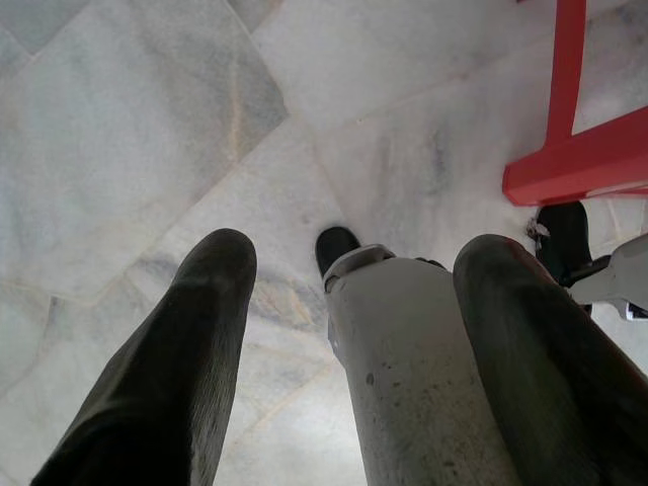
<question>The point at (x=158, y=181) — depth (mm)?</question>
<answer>around 618 millimetres</answer>
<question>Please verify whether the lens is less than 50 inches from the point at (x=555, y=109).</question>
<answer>yes</answer>
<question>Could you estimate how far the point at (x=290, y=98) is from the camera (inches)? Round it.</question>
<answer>around 24 inches</answer>
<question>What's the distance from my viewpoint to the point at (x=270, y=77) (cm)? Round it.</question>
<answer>around 60 centimetres</answer>
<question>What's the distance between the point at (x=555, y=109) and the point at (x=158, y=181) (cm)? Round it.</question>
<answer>around 55 centimetres</answer>
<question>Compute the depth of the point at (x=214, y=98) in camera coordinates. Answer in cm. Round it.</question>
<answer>around 60 centimetres</answer>
